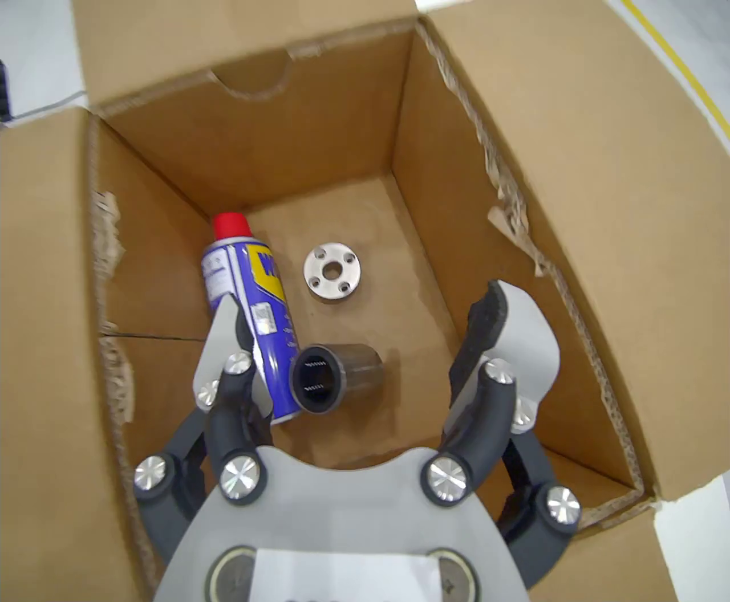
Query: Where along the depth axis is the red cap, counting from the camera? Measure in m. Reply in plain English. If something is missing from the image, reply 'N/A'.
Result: Its depth is about 0.249 m.
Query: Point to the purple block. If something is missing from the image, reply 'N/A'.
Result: N/A
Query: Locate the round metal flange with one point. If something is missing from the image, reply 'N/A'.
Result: (x=331, y=272)
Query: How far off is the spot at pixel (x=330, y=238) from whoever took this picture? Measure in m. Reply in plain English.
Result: About 0.299 m from the camera.
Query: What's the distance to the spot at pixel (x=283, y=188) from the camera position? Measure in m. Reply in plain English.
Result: Somewhere near 0.298 m.
